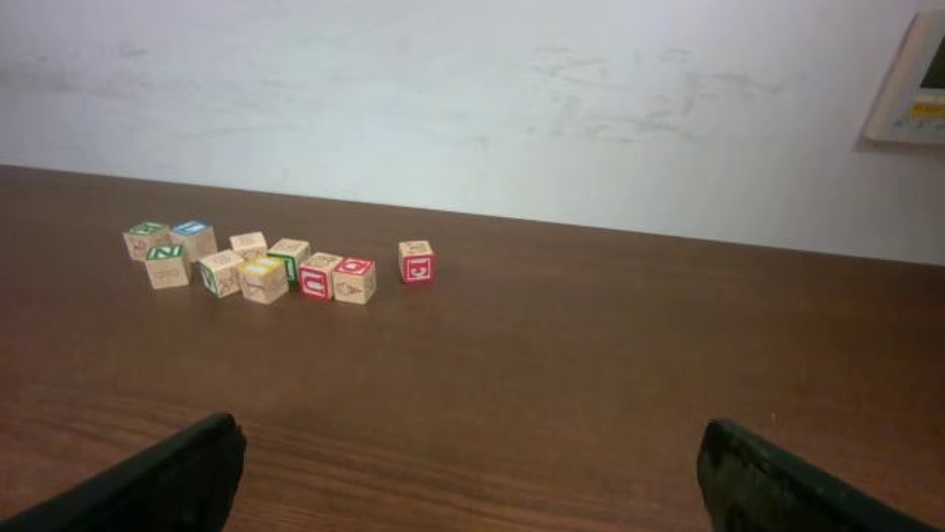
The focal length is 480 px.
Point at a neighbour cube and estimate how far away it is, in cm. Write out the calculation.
Pixel: (169, 266)
Endpoints: (164, 245), (170, 286)
Size in pixels = √((170 − 164)² + (286 − 245)²) = 41 px
Actual size ≈ 3.8 cm
Distance from the camera = focal length × actual size / size in pixels = 480 × 3.8 / 41 = 44.5 cm
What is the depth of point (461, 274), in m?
0.49
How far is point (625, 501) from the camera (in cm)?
27.1
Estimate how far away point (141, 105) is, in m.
0.63
